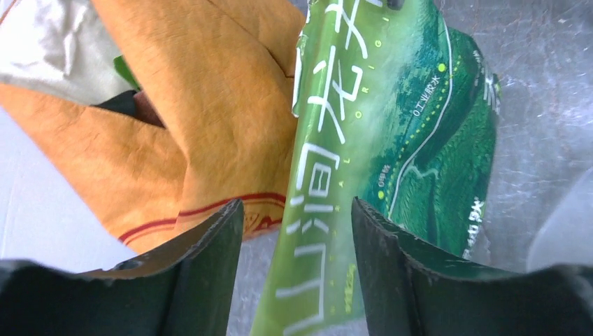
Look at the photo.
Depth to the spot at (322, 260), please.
Approximately 14.8 cm

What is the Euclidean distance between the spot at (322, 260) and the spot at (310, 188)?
Approximately 3.8 cm

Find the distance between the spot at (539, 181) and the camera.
Approximately 26.3 cm

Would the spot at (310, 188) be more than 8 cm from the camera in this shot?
Yep

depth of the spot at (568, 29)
Approximately 25.9 cm

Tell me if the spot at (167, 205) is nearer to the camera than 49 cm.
Yep

